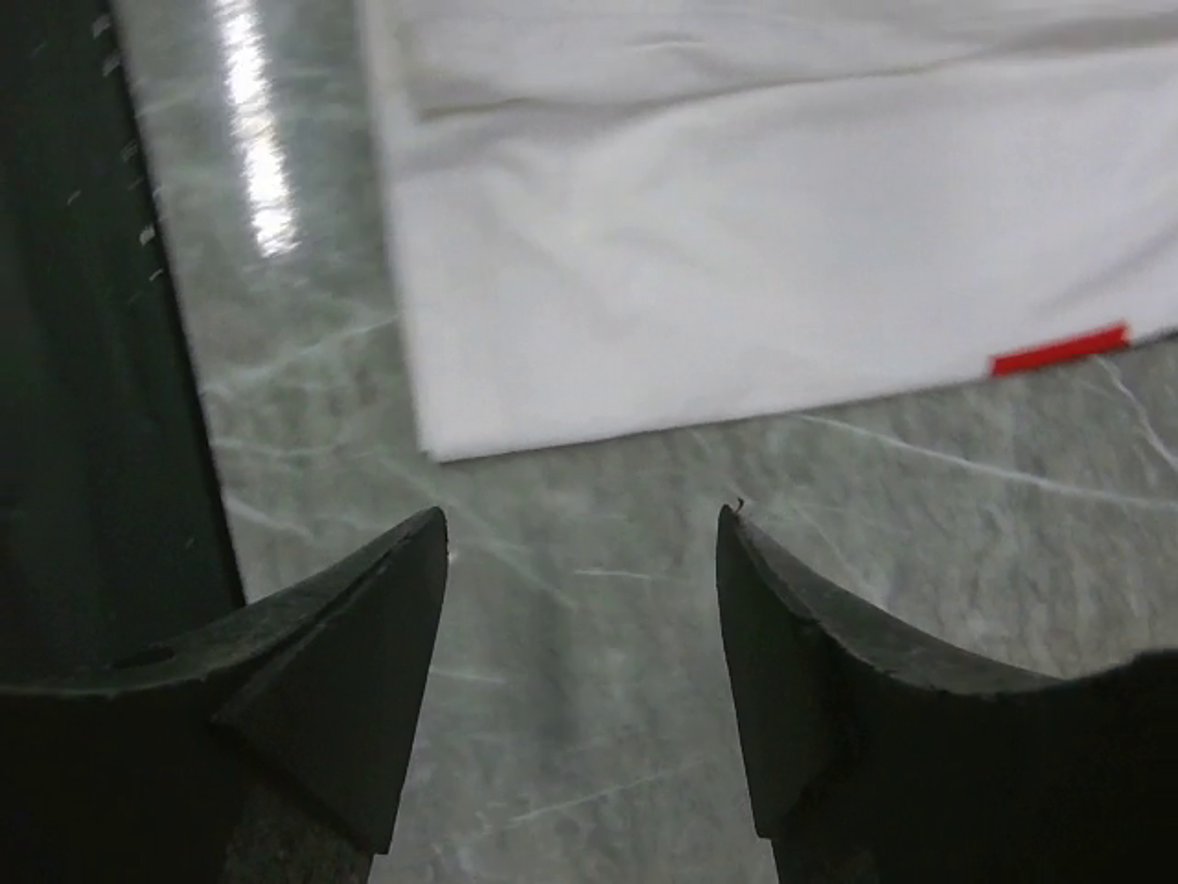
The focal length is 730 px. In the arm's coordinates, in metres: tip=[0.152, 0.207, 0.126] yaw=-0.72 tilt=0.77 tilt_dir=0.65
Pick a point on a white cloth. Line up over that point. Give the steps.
White cloth: pixel (672, 212)
Spot straight below the gripper: (528, 446)
Offset right in the image ≈ 0.055 m
Offset up in the image ≈ 0.086 m
Image right, in the arm's axes = (cos(yaw), sin(yaw)) = (cos(-0.72), sin(-0.72)) = (0.752, -0.659)
Image up, in the arm's axes = (-sin(yaw), cos(yaw)) = (0.659, 0.752)
Move = offset right * image right + offset up * image up = 0.055 * (0.752, -0.659) + 0.086 * (0.659, 0.752) = (0.098, 0.028) m
Goal = tip + move = (0.152, 0.207) + (0.098, 0.028) = (0.250, 0.235) m
Length of the move = sqrt(0.098^2 + 0.028^2) = 0.102 m
Lined up before the move (within 0.02 m)? 0.102 >= 0.02, so no
